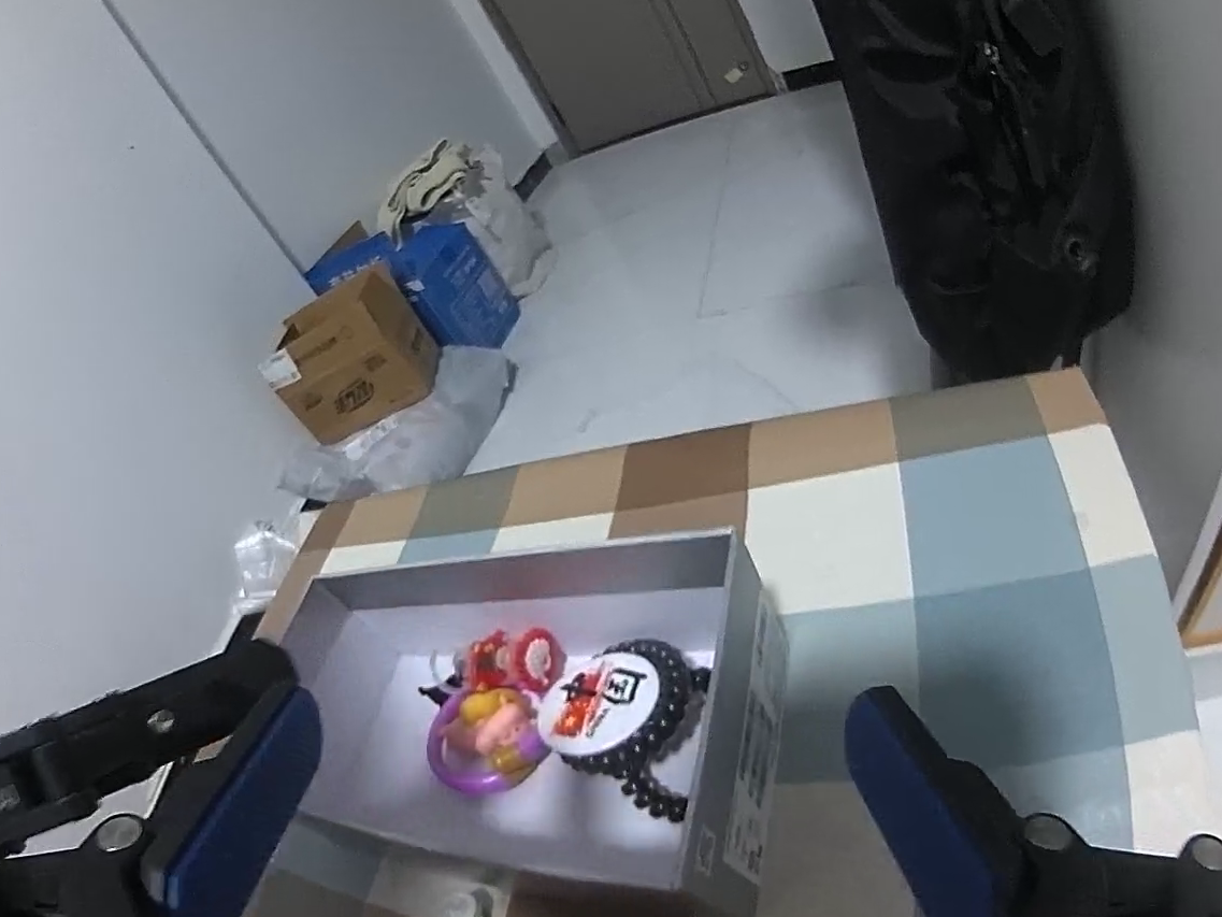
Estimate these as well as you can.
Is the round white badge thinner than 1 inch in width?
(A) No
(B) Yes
A
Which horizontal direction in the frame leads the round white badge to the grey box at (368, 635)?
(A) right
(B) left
B
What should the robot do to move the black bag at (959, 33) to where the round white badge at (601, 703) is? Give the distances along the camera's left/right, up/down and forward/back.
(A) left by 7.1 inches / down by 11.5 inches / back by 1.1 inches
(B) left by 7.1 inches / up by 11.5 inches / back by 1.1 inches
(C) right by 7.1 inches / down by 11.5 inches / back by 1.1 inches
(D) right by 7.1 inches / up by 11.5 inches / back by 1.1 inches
A
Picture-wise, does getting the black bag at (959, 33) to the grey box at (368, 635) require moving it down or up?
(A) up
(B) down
B
